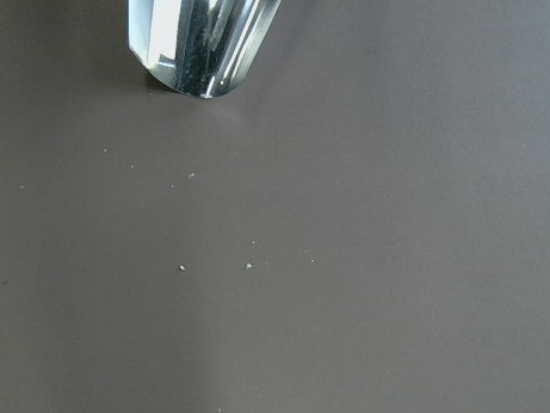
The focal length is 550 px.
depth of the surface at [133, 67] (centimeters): 33.4
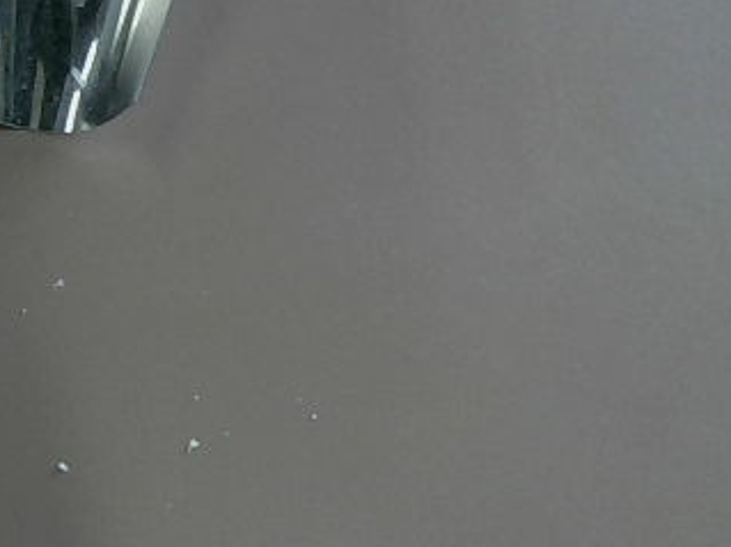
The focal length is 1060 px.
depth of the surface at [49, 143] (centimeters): 31.6
